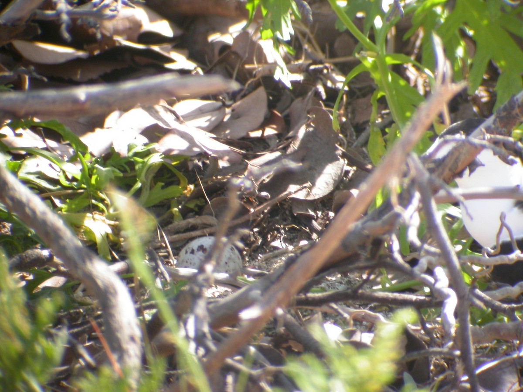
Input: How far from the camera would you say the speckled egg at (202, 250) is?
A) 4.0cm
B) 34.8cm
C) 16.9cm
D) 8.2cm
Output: B
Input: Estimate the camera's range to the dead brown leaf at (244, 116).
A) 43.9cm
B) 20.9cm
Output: A
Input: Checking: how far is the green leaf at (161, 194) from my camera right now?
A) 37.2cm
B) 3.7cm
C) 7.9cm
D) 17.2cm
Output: A
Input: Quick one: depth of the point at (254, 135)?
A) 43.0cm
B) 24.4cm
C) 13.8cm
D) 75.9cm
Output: A
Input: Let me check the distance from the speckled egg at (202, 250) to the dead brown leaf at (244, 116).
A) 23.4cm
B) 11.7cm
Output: B
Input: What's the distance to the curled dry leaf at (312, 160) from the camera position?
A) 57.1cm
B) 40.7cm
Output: B
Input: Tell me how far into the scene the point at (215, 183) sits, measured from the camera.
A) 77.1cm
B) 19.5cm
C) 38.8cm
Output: C
